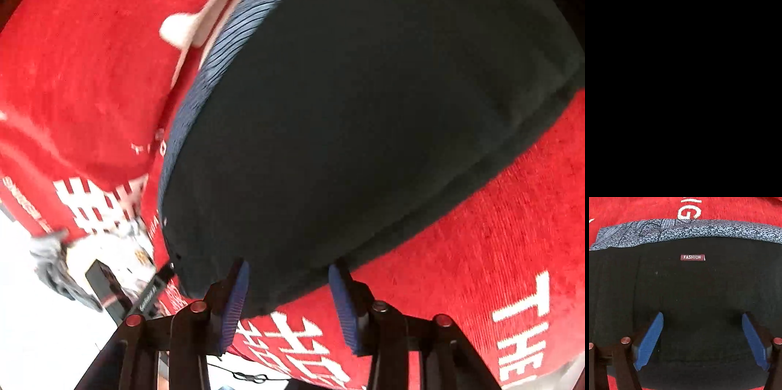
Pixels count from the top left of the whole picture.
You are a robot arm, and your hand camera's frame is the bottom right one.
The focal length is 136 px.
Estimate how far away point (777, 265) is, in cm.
16.3
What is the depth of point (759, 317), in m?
0.140
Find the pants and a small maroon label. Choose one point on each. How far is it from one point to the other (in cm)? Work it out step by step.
Pants: pixel (713, 294), depth ≈ 14.6 cm
Small maroon label: pixel (692, 257), depth ≈ 16.0 cm
Offset across the image ≈ 4.8 cm
Depth offset = 16.0 - 14.6 = 1.4 cm
Distance = √(offset across the image² + depth offset²) = √(4.8² + 1.4²) = 5.0 cm
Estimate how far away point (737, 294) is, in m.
0.148
